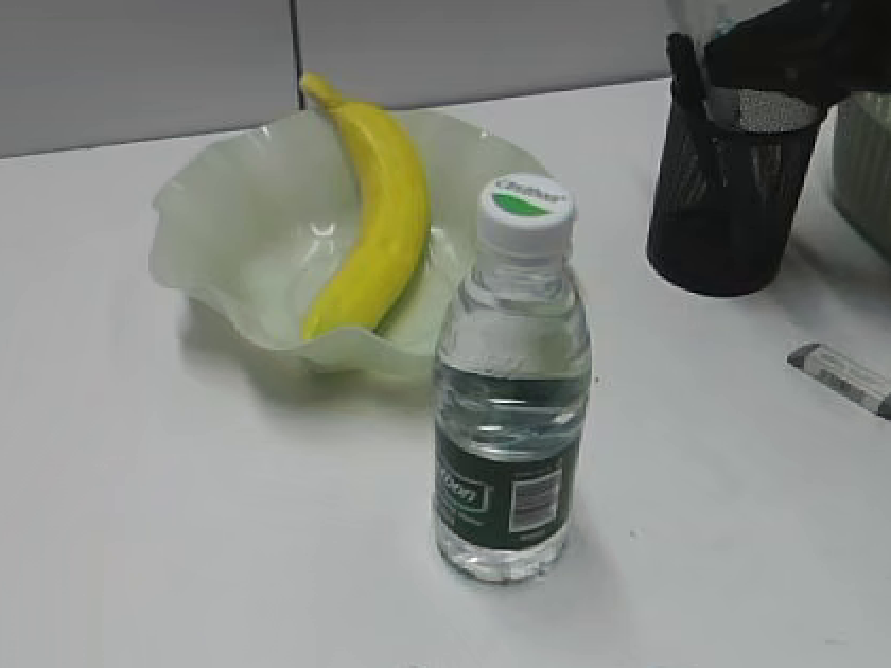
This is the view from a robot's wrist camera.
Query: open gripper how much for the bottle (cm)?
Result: 5.6
